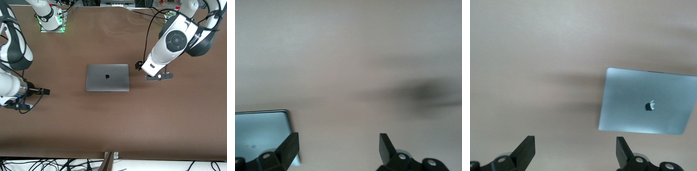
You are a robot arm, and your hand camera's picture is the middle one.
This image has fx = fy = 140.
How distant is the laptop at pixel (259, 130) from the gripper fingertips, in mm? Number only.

398

